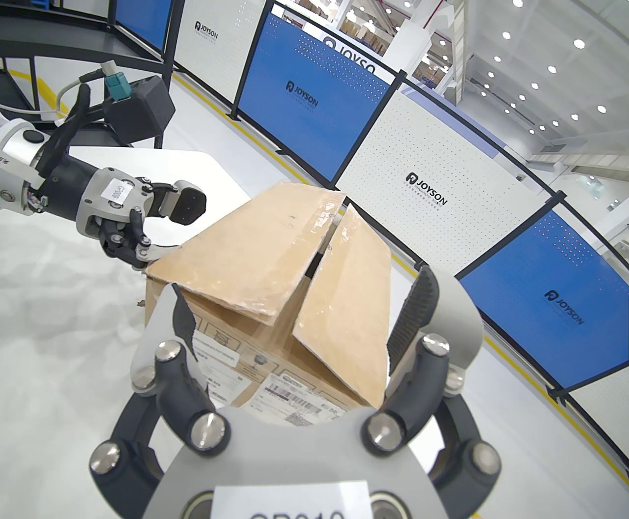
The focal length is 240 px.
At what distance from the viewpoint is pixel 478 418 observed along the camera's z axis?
53.86 inches

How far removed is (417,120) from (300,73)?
3.644 feet

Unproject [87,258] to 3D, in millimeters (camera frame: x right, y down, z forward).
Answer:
(-339, -5, 359)

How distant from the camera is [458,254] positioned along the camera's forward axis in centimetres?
205.8

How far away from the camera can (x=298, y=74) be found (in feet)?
6.793

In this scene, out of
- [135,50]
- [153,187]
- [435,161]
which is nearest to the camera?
[153,187]

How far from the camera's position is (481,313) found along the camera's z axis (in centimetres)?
212.4

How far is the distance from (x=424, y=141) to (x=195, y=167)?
1886 mm

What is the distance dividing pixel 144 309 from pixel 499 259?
7.843 feet

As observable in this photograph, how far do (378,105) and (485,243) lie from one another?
4.700ft

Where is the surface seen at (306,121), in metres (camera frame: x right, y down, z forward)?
(-0.014, -1.328, 2.234)

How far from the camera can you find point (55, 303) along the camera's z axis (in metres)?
0.297

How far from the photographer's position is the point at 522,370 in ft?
6.378

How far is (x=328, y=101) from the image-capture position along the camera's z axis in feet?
6.773

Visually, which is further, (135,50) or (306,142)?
(306,142)

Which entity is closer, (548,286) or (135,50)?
(135,50)

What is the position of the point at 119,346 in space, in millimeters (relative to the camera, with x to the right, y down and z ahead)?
(-242, 110, 303)

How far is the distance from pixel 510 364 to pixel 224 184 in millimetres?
2543

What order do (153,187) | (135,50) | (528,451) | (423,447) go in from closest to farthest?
(153,187) < (423,447) < (135,50) < (528,451)

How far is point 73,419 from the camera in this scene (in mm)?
236

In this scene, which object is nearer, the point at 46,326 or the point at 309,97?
the point at 46,326

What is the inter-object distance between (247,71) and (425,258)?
250.8cm

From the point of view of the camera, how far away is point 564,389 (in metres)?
1.929
